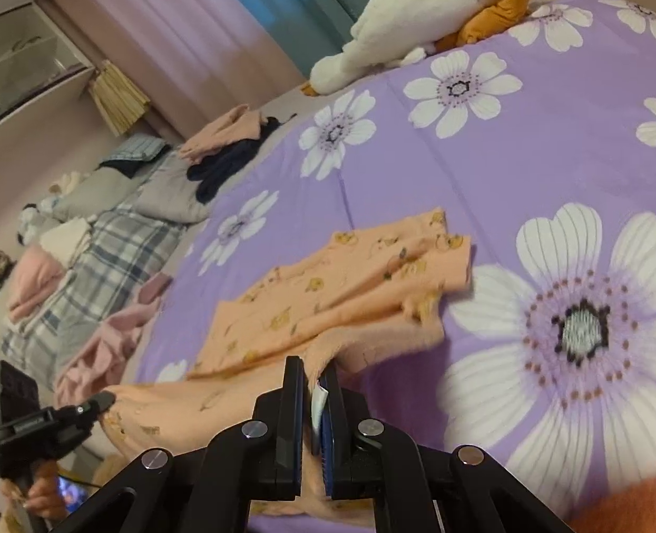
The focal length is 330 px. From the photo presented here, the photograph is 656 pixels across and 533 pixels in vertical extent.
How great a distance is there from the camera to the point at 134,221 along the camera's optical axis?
3.311ft

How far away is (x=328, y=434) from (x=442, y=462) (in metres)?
0.032

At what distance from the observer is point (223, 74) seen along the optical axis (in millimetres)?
1398

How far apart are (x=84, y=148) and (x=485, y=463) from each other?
203.6cm

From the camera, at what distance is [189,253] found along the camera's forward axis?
0.846 metres

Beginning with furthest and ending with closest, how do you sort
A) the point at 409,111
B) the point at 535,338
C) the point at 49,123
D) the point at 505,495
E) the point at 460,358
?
the point at 49,123 > the point at 409,111 > the point at 460,358 > the point at 535,338 > the point at 505,495

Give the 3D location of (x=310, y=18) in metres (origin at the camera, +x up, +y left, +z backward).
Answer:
(1.102, 0.057, -1.135)

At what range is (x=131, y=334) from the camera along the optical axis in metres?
0.695

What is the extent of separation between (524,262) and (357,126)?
0.508 m

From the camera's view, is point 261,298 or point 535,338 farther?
point 261,298

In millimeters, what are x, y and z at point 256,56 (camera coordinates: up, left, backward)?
(1033, 331, -1325)

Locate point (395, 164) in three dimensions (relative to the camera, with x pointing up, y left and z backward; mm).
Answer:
(163, -108, -495)

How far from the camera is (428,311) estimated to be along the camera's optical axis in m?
0.246

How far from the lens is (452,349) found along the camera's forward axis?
23.3cm

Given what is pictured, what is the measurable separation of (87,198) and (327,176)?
1161 millimetres

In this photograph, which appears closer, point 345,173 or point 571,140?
point 571,140

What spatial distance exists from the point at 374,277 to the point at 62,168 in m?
1.788

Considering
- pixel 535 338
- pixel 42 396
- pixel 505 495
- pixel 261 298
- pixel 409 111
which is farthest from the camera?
pixel 42 396

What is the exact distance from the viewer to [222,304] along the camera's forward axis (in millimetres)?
483

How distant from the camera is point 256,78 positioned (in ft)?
4.617

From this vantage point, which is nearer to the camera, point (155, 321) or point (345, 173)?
point (345, 173)

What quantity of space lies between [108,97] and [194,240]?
1300 mm

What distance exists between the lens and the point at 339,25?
1.141 m
